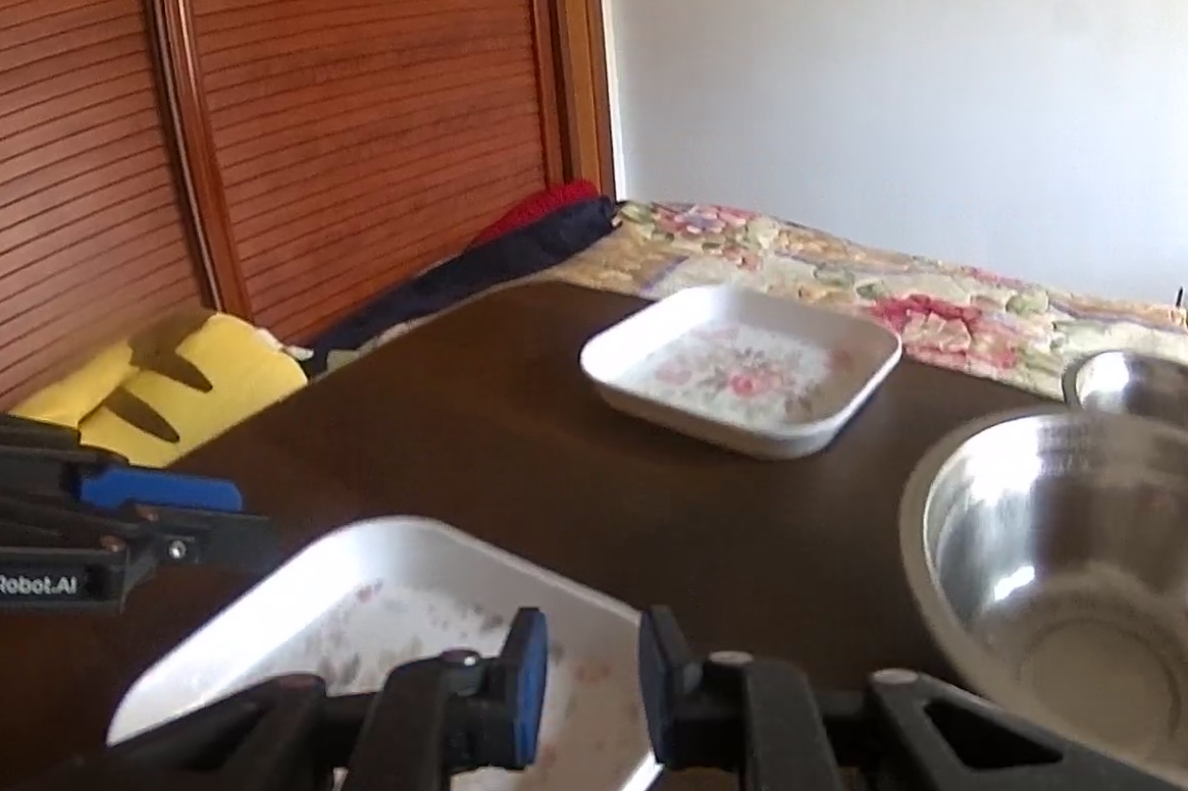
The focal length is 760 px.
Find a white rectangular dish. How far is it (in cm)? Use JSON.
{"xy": [756, 374], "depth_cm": 40.0}
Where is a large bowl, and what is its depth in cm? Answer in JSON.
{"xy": [1113, 577], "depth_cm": 23.6}
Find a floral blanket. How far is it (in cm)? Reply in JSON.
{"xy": [966, 319], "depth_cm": 105.5}
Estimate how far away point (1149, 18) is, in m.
1.21
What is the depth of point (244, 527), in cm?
21.0
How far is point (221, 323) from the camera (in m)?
0.69
